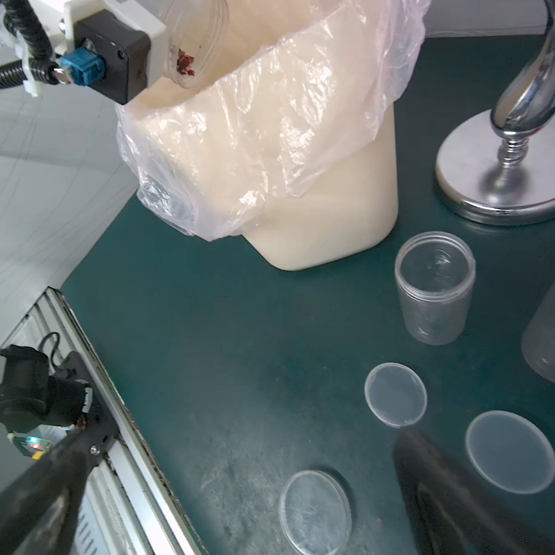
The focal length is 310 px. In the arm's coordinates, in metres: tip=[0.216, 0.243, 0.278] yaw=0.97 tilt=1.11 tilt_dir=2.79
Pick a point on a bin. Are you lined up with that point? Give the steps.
Bin: pixel (337, 226)
Going straight down, the gripper lands at: (369, 480)
Error right in the picture ≈ 0.025 m (measured in the arm's xy plane; from this camera angle, the point appears left of the landing spot)
Error up in the picture ≈ 0.215 m
Picture right, in the arm's axes = (cos(yaw), sin(yaw)) = (cos(0.97), sin(0.97)) = (0.565, 0.825)
Picture up, in the arm's axes = (-sin(yaw), cos(yaw)) = (-0.825, 0.565)
Move = error right × picture right + error up × picture up = 0.025 × (0.565, 0.825) + 0.215 × (-0.825, 0.565) = (-0.163, 0.142) m
New position = tip + move = (0.216, 0.243) + (-0.163, 0.142) = (0.053, 0.385) m
Distance to move = √((-0.163)² + 0.142²) = 0.216 m
Lined up (within 0.02 m)? 0.216 ≥ 0.02, so no
